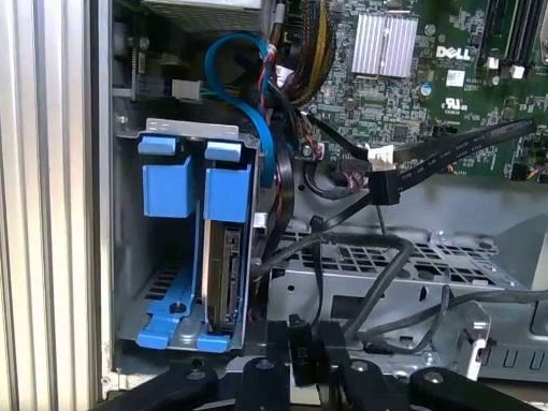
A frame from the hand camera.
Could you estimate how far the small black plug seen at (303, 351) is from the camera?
5.8 in.

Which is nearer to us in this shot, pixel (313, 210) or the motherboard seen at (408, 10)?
The motherboard seen at (408, 10).

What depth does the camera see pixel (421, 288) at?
11.1 in.

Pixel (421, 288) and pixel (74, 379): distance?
13.5 in.

